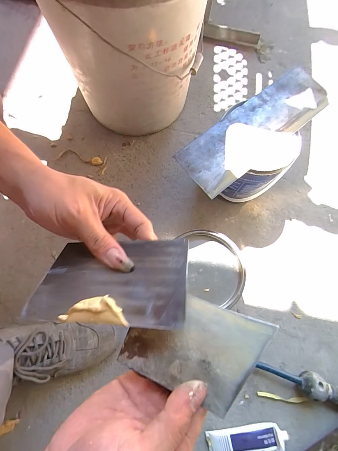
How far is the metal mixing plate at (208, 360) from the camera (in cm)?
19.2
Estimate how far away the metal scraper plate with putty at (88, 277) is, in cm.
20.0
